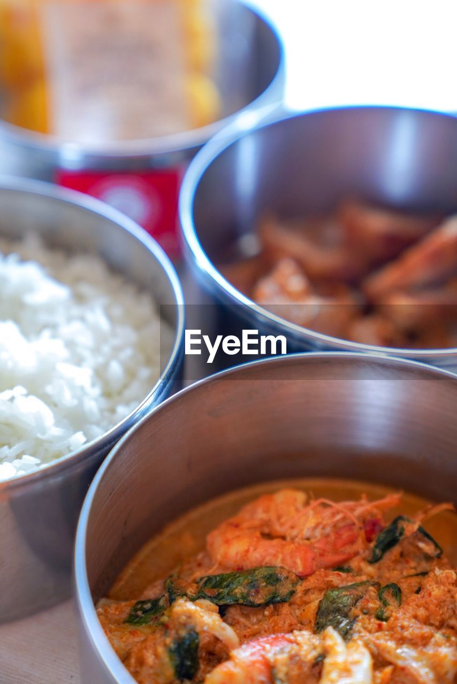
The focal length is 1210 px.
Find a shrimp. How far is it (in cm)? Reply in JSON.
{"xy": [293, 533], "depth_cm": 35.7}
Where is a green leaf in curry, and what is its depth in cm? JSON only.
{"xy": [249, 587], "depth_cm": 33.8}
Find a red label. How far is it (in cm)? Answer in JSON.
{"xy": [136, 199], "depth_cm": 48.1}
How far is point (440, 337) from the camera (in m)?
0.456
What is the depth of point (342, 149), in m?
0.505
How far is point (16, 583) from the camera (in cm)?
36.1
